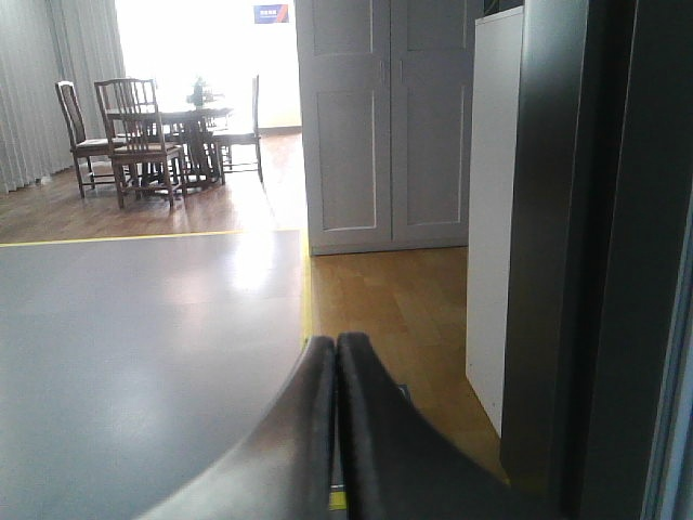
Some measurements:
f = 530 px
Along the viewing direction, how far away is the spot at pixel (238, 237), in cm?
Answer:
306.5 cm.
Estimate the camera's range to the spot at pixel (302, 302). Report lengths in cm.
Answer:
224.4 cm.
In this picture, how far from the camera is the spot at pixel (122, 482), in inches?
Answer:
54.7 in.
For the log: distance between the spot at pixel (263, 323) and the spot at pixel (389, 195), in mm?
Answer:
840 mm.
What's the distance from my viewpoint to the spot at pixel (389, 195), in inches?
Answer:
99.1 in.
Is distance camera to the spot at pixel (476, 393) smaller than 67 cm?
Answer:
No.
